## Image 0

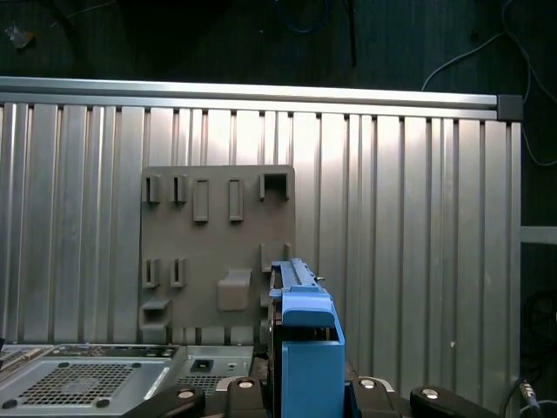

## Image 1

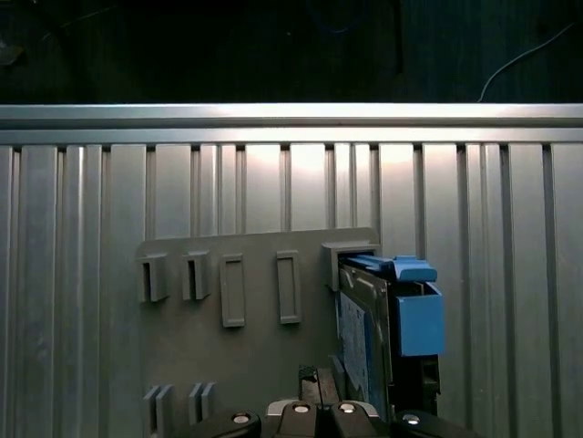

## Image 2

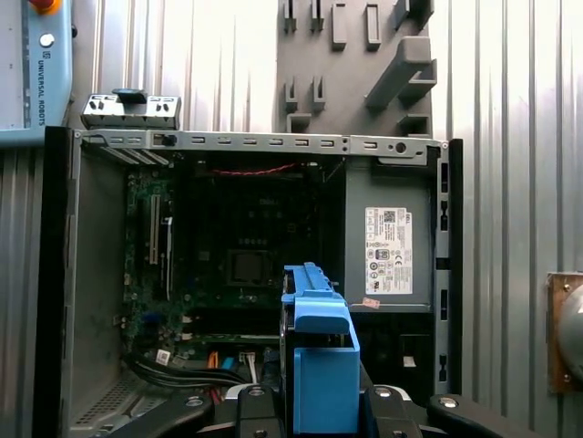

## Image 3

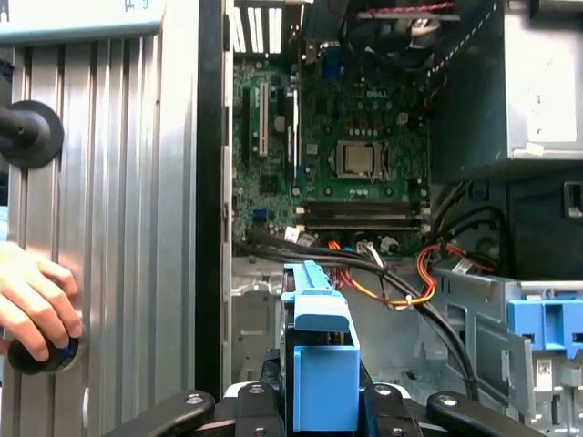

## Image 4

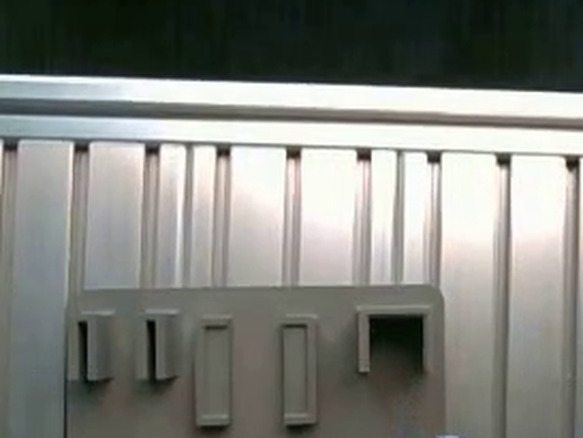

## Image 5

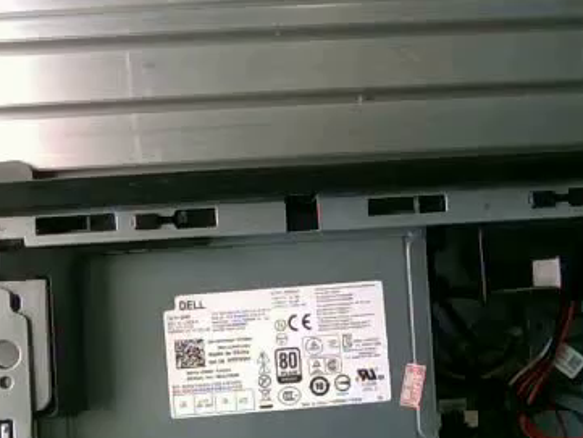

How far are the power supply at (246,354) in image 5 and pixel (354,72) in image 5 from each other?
22.9 centimetres
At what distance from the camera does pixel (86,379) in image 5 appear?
21.2 centimetres
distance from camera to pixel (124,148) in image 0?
46.9 centimetres
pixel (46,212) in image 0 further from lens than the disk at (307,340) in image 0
yes
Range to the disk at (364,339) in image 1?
20.8 centimetres
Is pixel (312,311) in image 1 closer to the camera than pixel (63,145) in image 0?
yes
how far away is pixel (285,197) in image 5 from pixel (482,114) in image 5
22.5 centimetres
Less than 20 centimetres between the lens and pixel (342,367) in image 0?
yes
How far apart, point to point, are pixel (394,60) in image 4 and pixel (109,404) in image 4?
94.1 centimetres
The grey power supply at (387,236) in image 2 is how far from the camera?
32.3 centimetres
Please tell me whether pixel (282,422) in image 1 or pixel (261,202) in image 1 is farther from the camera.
pixel (261,202) in image 1
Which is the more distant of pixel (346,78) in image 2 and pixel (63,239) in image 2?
pixel (346,78) in image 2
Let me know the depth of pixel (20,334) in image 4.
48.6 centimetres
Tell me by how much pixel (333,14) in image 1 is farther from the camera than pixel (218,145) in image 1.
82.2 centimetres
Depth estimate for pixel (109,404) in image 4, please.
47.1 centimetres
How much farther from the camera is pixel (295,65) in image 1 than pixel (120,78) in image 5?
74.7 centimetres
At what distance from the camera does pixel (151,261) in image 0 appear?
44.6 centimetres
